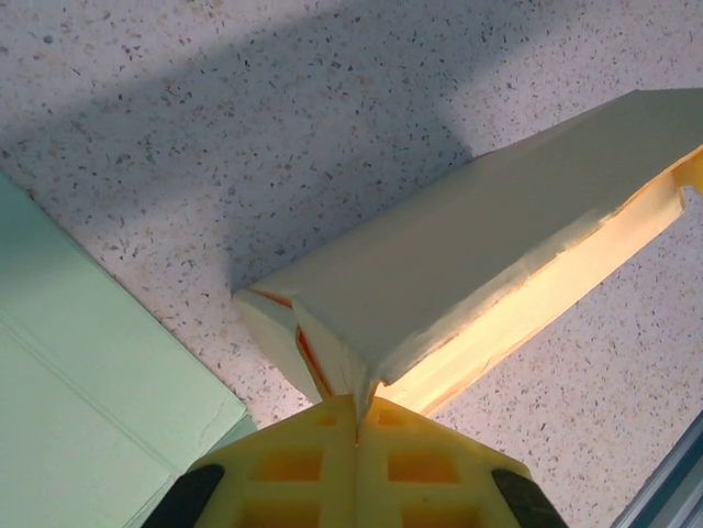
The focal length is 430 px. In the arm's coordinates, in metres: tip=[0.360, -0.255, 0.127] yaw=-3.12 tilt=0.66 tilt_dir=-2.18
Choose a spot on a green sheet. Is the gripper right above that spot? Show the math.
Green sheet: at (111, 407)
Spot straight below the gripper: (299, 378)
Error right in the image ≈ -0.060 m
Error up in the image ≈ -0.023 m
Image right, in the arm's axes = (cos(yaw), sin(yaw)) = (cos(-3.12), sin(-3.12)) = (-1.000, -0.022)
Image up, in the arm's axes = (-sin(yaw), cos(yaw)) = (0.022, -1.000)
Move = error right * image right + error up * image up = -0.060 * (-1.000, -0.022) + (-0.023) * (0.022, -1.000) = (0.059, 0.024) m
Goal = tip + move = (0.360, -0.255) + (0.059, 0.024) = (0.419, -0.231) m
Length of the move = sqrt(0.059^2 + 0.024^2) = 0.064 m
Lined up (within 0.02 m)? 0.064 >= 0.02, so no
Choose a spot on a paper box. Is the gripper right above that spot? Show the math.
Paper box: at (413, 303)
Spot straight below the gripper: (299, 378)
Error right in the image ≈ 0.009 m
Error up in the image ≈ 0.026 m
Image right, in the arm's axes = (cos(yaw), sin(yaw)) = (cos(-3.12), sin(-3.12)) = (-1.000, -0.022)
Image up, in the arm's axes = (-sin(yaw), cos(yaw)) = (0.022, -1.000)
Move = error right * image right + error up * image up = 0.009 * (-1.000, -0.022) + 0.026 * (0.022, -1.000) = (-0.008, -0.026) m
Goal = tip + move = (0.360, -0.255) + (-0.008, -0.026) = (0.352, -0.281) m
Length of the move = sqrt((-0.008)^2 + (-0.026)^2) = 0.027 m
Lined up (within 0.02 m)? 0.027 >= 0.02, so no
